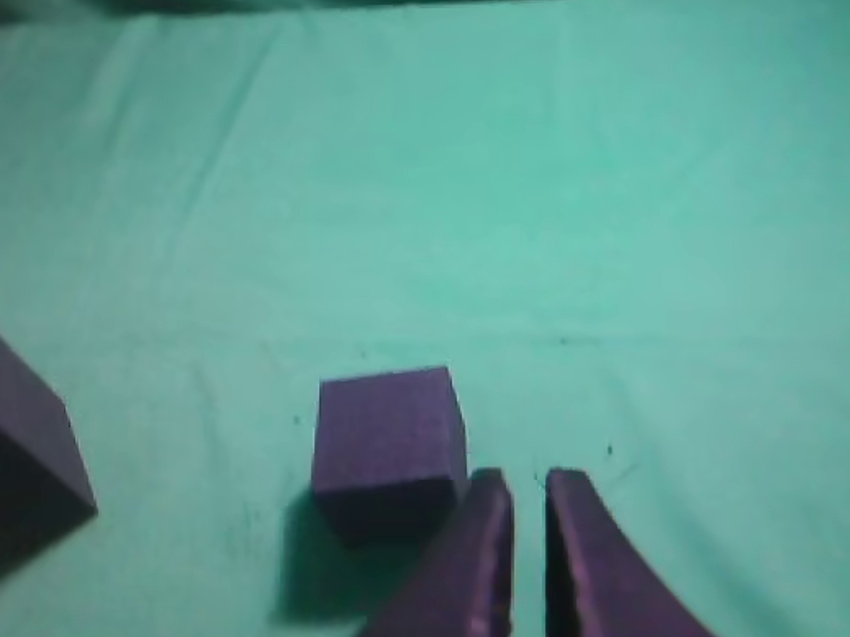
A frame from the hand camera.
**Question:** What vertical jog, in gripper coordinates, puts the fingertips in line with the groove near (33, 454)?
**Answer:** 12 centimeters down

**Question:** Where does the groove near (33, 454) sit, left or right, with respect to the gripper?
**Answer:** Left

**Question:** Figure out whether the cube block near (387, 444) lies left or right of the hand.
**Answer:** Left

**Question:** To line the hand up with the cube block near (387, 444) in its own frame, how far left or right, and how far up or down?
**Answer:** 5 centimeters left and 12 centimeters down

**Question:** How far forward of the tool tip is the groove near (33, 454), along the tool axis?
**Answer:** 18 centimeters

